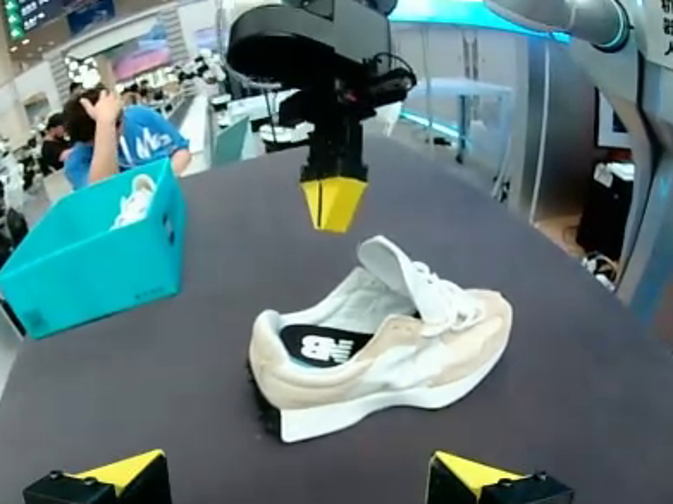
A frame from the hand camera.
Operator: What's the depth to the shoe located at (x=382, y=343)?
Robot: 28.3 centimetres.
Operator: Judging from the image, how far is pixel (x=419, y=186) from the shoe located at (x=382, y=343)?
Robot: 57.4 centimetres.
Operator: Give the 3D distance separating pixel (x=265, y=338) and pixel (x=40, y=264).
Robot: 41.5 centimetres.
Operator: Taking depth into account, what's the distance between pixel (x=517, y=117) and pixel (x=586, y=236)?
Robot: 82.1 centimetres.
